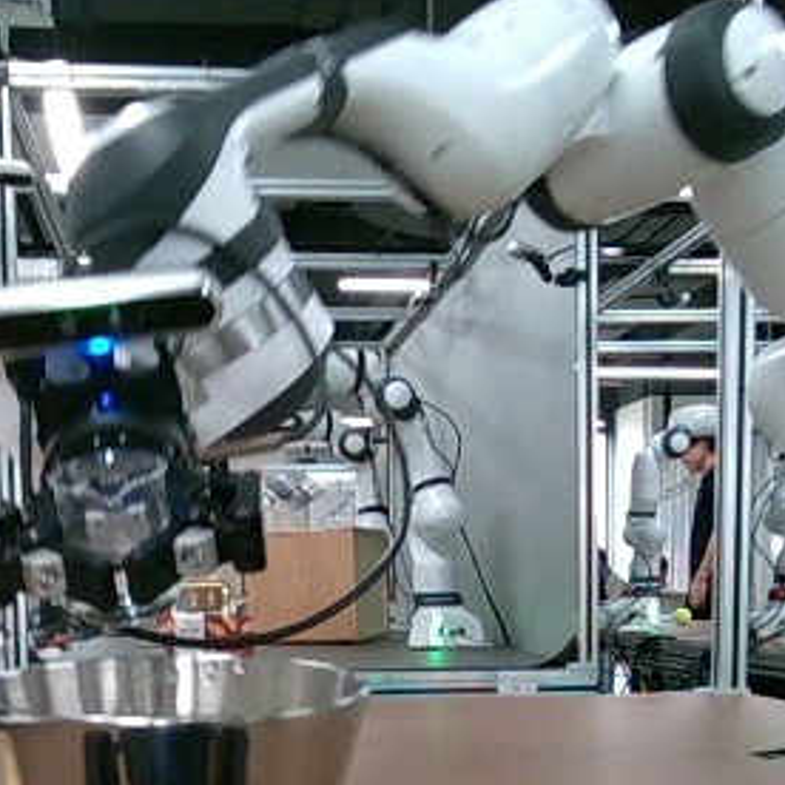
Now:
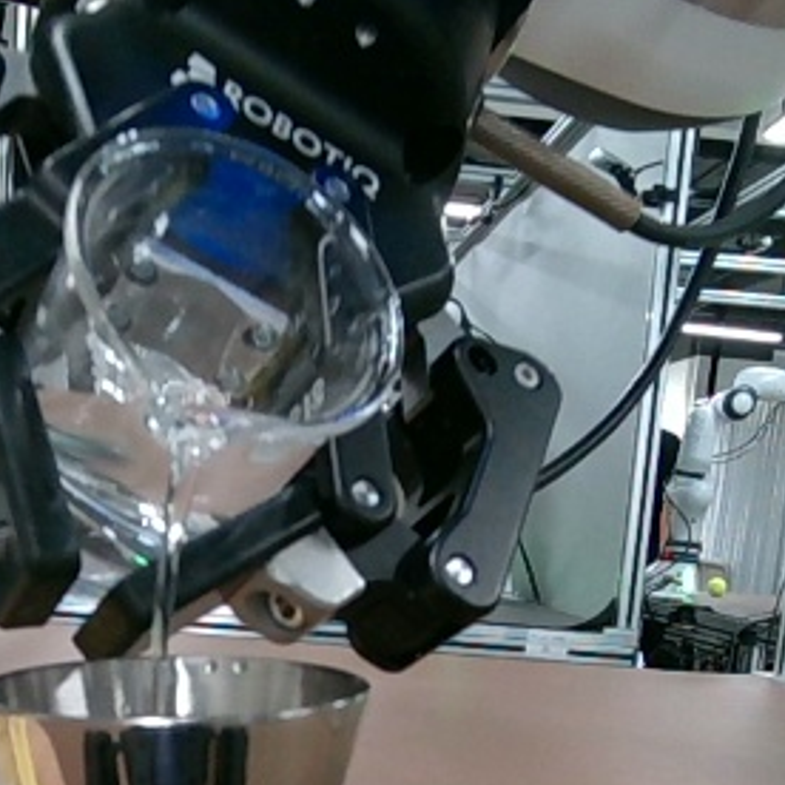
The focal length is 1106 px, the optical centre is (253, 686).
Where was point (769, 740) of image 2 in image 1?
[698, 742]
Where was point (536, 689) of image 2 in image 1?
[508, 722]
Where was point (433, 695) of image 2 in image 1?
[421, 735]
